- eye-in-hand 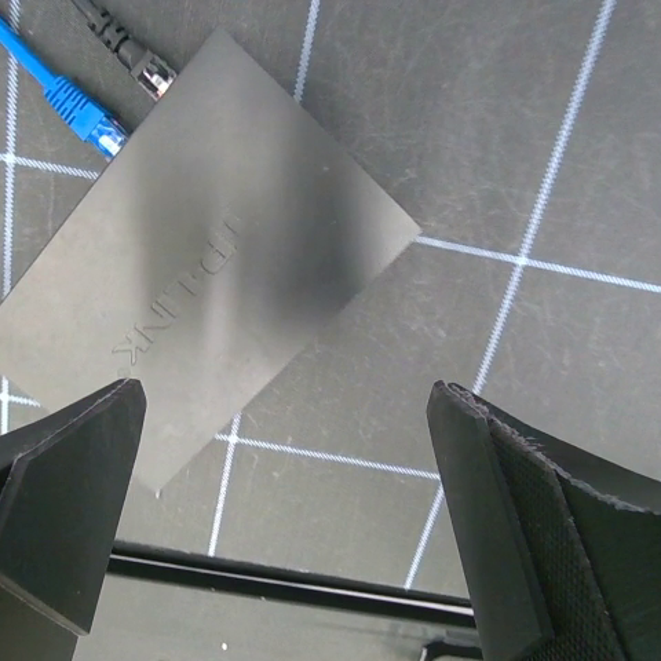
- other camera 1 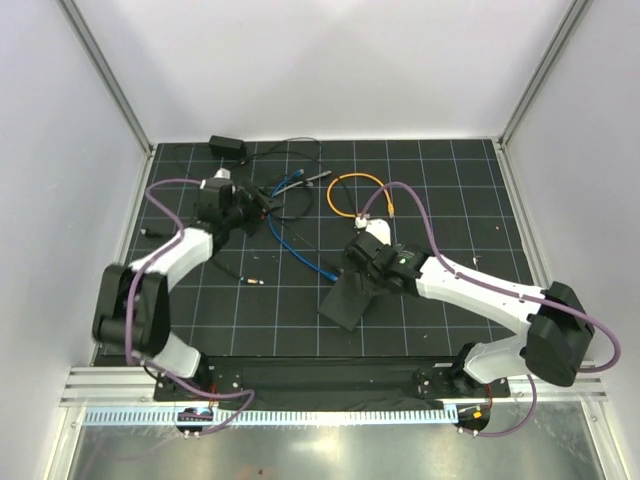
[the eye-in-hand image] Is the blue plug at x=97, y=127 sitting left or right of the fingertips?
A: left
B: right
A
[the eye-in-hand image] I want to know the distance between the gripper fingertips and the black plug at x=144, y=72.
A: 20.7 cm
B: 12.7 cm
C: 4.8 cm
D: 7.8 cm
B
